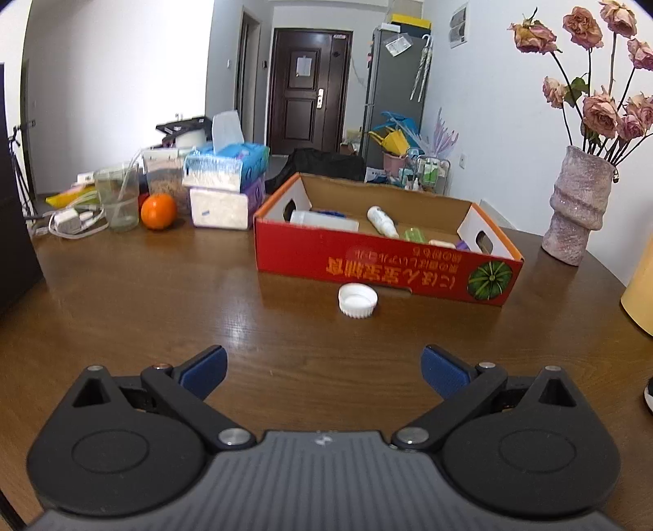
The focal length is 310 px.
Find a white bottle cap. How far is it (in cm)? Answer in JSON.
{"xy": [357, 300], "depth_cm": 31.7}
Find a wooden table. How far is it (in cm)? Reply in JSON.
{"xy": [163, 293], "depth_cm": 31.4}
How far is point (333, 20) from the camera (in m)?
3.322
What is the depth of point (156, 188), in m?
0.482
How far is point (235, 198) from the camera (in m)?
0.439
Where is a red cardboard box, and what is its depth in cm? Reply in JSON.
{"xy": [383, 261], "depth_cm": 33.9}
